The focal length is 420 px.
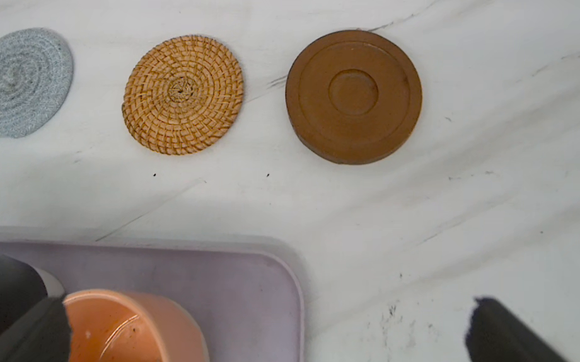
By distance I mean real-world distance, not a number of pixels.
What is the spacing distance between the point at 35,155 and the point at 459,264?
34.5 centimetres

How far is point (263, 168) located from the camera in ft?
1.118

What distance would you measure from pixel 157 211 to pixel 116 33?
171 millimetres

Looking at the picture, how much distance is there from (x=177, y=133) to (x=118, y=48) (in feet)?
0.357

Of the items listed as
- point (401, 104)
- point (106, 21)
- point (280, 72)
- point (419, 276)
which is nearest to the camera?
point (419, 276)

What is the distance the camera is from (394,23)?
14.34 inches

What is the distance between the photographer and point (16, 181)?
352mm

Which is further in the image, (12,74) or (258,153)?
(12,74)

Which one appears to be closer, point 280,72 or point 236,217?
point 236,217

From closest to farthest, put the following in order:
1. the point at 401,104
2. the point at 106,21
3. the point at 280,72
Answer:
the point at 401,104 < the point at 280,72 < the point at 106,21

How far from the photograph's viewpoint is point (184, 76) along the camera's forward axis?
360 mm

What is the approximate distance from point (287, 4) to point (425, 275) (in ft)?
0.786

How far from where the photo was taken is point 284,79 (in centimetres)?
35.8

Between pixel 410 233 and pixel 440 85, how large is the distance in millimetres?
116

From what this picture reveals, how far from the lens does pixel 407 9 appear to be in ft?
1.202

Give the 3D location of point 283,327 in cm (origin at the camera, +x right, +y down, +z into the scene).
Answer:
(-0.6, 8.8, 30.8)

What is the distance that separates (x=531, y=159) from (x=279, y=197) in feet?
0.622

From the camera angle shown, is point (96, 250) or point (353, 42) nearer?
point (96, 250)

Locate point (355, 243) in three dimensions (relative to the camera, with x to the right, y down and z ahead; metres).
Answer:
(0.046, 0.038, 0.322)

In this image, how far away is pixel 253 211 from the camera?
13.09 inches

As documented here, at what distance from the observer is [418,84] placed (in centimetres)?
33.6

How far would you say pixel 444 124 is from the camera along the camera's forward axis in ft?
1.111

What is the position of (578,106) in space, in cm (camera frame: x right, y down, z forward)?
(22.2, -5.6, 33.5)
